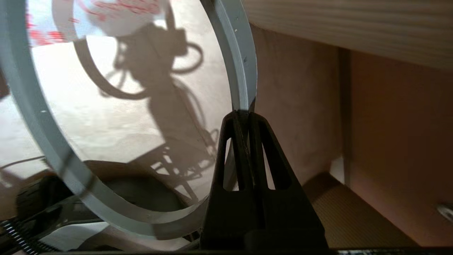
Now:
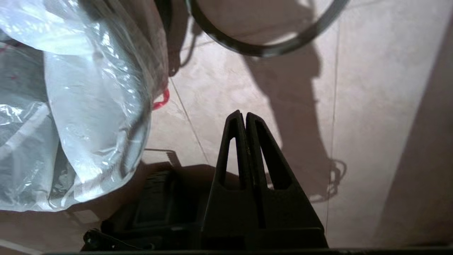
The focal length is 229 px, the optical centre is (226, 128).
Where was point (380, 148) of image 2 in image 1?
[224, 102]
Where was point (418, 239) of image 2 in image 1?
[303, 175]
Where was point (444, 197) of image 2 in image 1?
[294, 130]
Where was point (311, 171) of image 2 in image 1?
[184, 138]
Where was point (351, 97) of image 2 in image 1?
[178, 66]
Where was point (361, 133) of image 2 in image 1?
[203, 94]
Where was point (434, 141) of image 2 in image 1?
[257, 86]
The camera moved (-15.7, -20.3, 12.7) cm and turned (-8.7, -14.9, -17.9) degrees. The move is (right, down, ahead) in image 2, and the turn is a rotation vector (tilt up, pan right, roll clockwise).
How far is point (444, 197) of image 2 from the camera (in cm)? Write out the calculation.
Match in image 1: (294, 130)
Lens distortion: too large to triangulate
Depth by eye ≈ 65.5 cm
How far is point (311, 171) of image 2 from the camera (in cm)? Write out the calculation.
Match in image 1: (184, 138)
Lens distortion: small
Corrected for the turn = (184, 138) rotated by (8.7, 14.9, 17.9) degrees = (248, 99)
Parallax in y = 99 − 171 = -72 px
Pixels from centre = 99 − 128 = -29 px
Depth = (focal length × move down − pixels from centre × move ahead) ÷ parallax = (229 × (-20.3) − (-29) × 12.7) ÷ (-72) = (-4648.7 − (-368.3)) ÷ (-72) = -4280.4 ÷ (-72) = 59.4 cm
